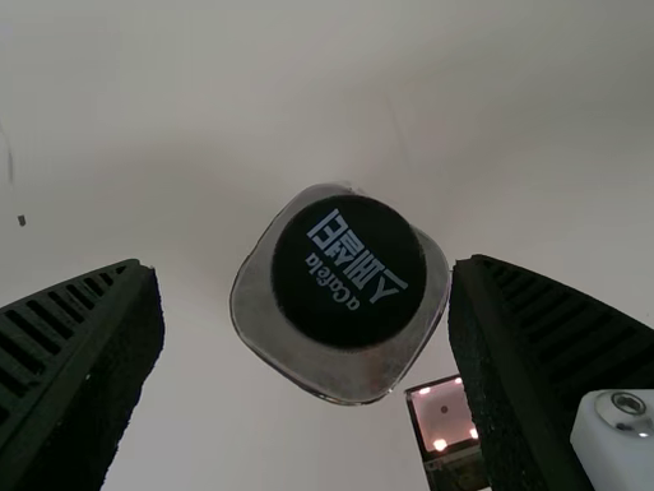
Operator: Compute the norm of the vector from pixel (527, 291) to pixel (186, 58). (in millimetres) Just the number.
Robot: 279
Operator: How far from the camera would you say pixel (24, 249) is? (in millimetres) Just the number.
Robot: 290
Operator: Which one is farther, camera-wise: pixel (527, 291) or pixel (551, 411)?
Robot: pixel (527, 291)
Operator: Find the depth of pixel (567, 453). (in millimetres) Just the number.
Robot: 67
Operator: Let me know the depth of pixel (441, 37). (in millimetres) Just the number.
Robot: 318
